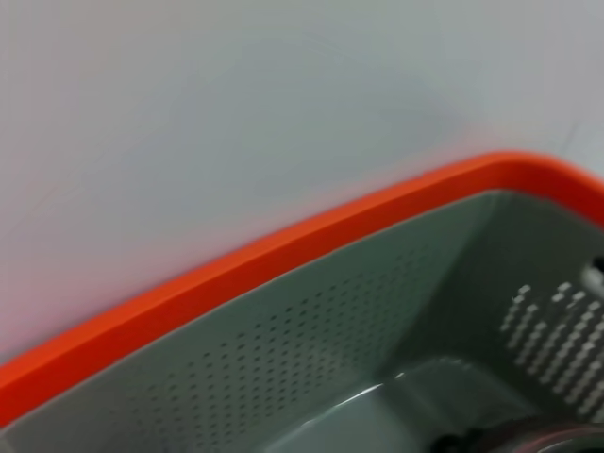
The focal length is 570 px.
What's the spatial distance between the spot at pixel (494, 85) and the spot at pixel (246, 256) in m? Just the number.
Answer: 0.169
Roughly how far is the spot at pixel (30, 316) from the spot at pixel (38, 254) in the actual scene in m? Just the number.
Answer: 0.032
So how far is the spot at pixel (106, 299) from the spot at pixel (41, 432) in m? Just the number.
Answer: 0.063
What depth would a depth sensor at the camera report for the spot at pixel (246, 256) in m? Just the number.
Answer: 0.271
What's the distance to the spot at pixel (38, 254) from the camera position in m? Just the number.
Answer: 0.220
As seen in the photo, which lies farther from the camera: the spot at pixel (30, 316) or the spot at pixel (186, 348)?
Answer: spot at pixel (186, 348)
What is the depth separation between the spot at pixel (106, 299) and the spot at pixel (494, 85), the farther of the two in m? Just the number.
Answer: 0.069
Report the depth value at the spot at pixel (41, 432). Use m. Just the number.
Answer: 0.249
